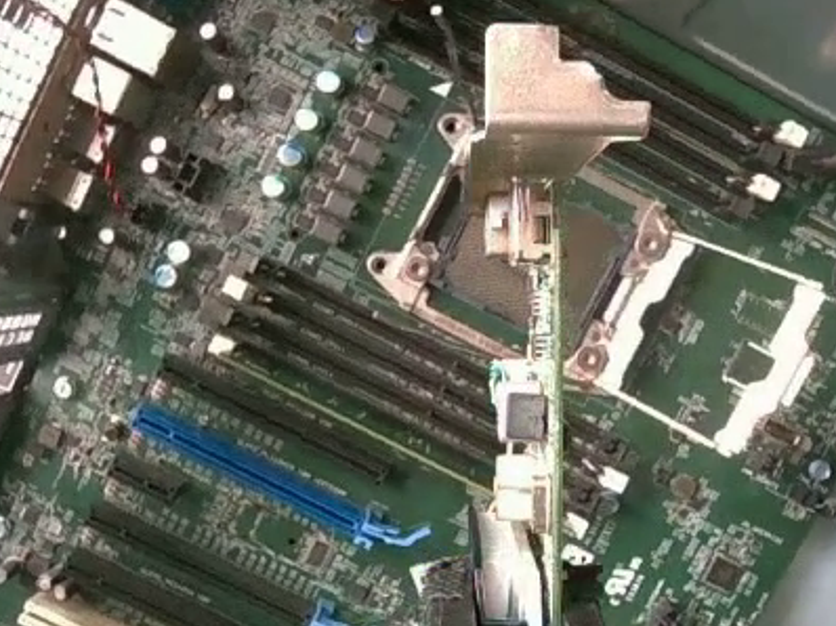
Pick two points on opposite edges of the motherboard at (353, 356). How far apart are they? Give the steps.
Physical size: about 29.6 cm
Opposite edges: (64, 218), (788, 564)
Size in pixels = sqrt((788 - 64)^2 + (564 - 218)^2) = 802 px
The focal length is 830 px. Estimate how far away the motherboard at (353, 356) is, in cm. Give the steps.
Depth = focal length * physical size / size in pixels = 830 * 29.6 / 802 = 30.6 cm
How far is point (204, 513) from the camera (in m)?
0.307
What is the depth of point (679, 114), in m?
0.296
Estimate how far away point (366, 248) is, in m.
0.300
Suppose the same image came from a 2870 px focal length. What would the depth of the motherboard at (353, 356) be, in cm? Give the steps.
Depth = focal length * physical size / size in pixels = 2870 * 29.6 / 802 = 105.9 cm
